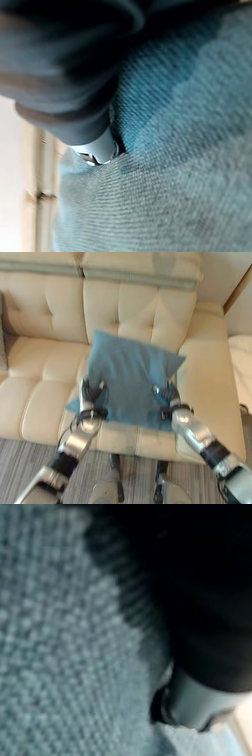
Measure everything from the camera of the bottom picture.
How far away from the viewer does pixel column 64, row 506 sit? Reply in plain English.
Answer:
The distance between the lens and pixel column 64, row 506 is 6.4 cm.
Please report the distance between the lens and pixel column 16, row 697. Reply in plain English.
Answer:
Pixel column 16, row 697 lies at roughly 6.2 cm from the camera.
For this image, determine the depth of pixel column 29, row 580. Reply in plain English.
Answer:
In this image, the depth of pixel column 29, row 580 is roughly 6.2 cm.
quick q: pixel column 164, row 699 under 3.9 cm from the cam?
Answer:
No
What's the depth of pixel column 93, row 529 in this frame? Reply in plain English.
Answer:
Relative to the camera, pixel column 93, row 529 sits at a depth of 6.9 cm.
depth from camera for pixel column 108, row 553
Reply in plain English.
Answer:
Pixel column 108, row 553 sits 7.2 cm from the camera.
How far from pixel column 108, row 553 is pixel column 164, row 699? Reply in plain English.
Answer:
distance from pixel column 164, row 699 to pixel column 108, row 553 is roughly 4.6 cm
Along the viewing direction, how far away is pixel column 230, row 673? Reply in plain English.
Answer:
From the lens, pixel column 230, row 673 is about 6.9 cm away.
